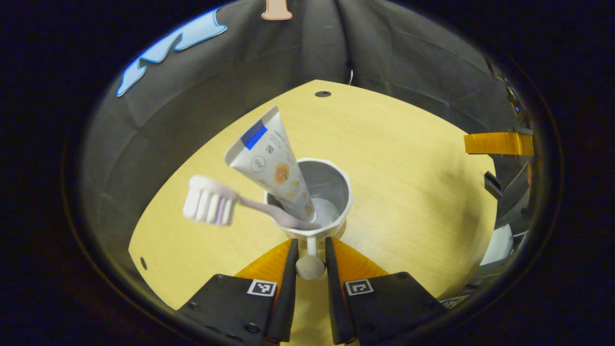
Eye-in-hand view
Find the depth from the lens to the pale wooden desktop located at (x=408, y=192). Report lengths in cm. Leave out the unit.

24.1

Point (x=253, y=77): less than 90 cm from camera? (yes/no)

yes

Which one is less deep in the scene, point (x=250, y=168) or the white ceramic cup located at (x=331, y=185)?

point (x=250, y=168)

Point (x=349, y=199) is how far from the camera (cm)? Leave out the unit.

12.5

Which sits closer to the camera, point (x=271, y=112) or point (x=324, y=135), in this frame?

point (x=271, y=112)

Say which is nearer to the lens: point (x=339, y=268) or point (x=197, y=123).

point (x=339, y=268)

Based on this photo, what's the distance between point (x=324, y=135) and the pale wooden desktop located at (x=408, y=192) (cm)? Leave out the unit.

22.9

